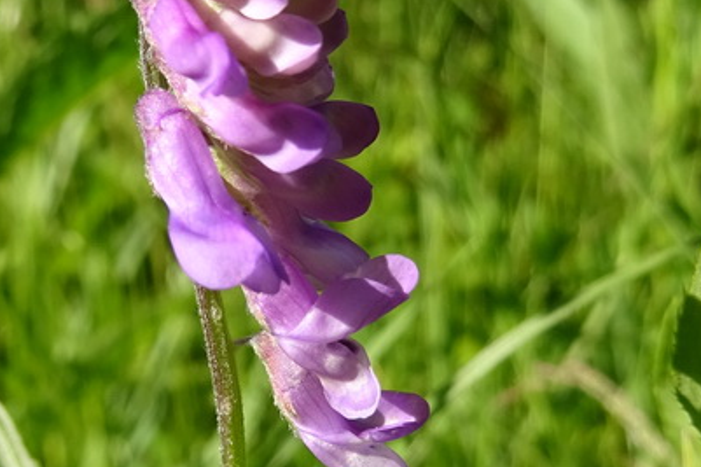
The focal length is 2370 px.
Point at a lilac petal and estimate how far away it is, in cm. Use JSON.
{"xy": [201, 203], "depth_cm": 13.2}
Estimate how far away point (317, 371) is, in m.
0.14
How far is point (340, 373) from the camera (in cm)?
13.9
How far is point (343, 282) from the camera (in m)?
0.14
